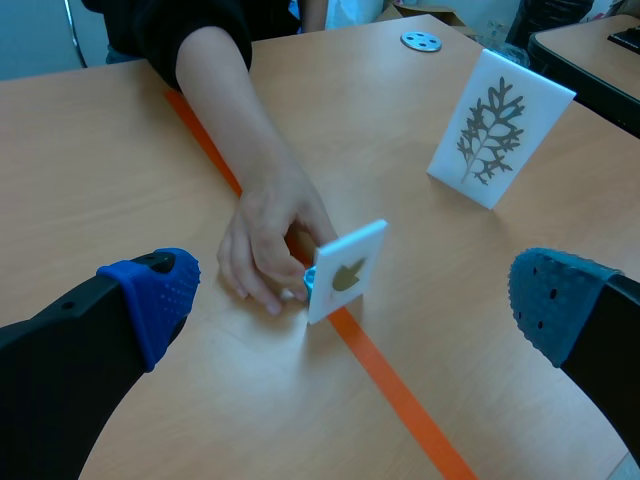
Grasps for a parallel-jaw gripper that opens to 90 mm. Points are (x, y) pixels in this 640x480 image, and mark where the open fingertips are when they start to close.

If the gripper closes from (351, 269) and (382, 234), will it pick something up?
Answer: No

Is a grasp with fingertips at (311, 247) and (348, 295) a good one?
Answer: Yes

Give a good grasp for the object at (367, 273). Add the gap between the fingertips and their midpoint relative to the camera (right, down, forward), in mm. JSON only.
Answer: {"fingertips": [[298, 284], [389, 242]], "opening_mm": 87, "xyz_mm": [18, 11, 302]}

